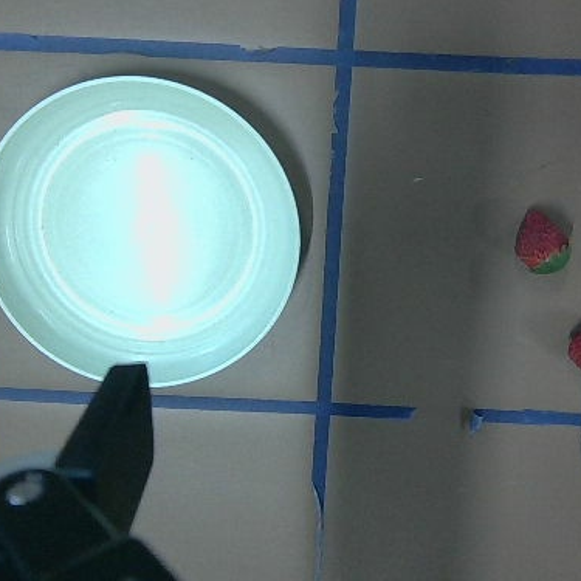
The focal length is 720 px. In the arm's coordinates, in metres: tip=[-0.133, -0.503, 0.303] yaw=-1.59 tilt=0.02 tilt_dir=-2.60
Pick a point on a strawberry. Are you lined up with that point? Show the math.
Strawberry: at (541, 240)
Going straight down, the gripper lands at: (340, 163)
Offset right in the picture: about 0.121 m
Offset up in the picture: about -0.047 m
Picture right, in the arm's axes = (cos(yaw), sin(yaw)) = (cos(-1.59), sin(-1.59)) = (-0.019, -1.000)
Picture up, in the arm's axes = (-sin(yaw), cos(yaw)) = (1.000, -0.019)
Move = offset right * picture right + offset up * picture up = 0.121 * (-0.019, -1.000) + (-0.047) * (1.000, -0.019) = (-0.049, -0.120) m
Target = tip + move = (-0.133, -0.503) + (-0.049, -0.120) = (-0.182, -0.623) m
Length of the move = sqrt((-0.049)^2 + (-0.120)^2) = 0.130 m
Lined up (within 0.02 m)? 0.130 >= 0.02, so no
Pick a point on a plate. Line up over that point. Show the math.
Plate: at (138, 213)
Going straight down, the gripper lands at: (340, 163)
Offset right in the picture: about -0.128 m
Offset up in the picture: about -0.028 m
Picture right, in the arm's axes = (cos(yaw), sin(yaw)) = (cos(-1.59), sin(-1.59)) = (-0.019, -1.000)
Picture up, in the arm's axes = (-sin(yaw), cos(yaw)) = (1.000, -0.019)
Move = offset right * picture right + offset up * picture up = -0.128 * (-0.019, -1.000) + (-0.028) * (1.000, -0.019) = (-0.026, 0.129) m
Target = tip + move = (-0.133, -0.503) + (-0.026, 0.129) = (-0.159, -0.374) m
Length of the move = sqrt((-0.026)^2 + 0.129^2) = 0.132 m
Lined up to begin with (within 0.02 m)? 0.132 >= 0.02, so no
